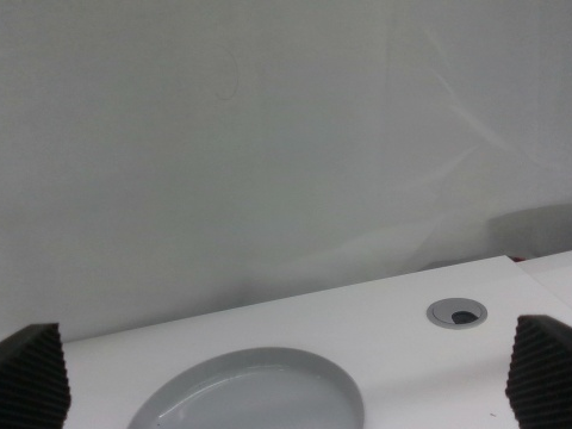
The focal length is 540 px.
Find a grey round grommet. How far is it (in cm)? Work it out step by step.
Location: (454, 314)
Edges: (427, 314), (486, 314)
Size in the image = 486 - 427 = 59 px
Actual size ~ 5.6 cm
Distance = focal length * actual size / size in the image = 540 * 5.6 / 59 = 51.3 cm
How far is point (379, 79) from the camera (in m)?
0.59
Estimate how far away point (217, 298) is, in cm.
64.0
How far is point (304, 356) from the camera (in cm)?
48.1
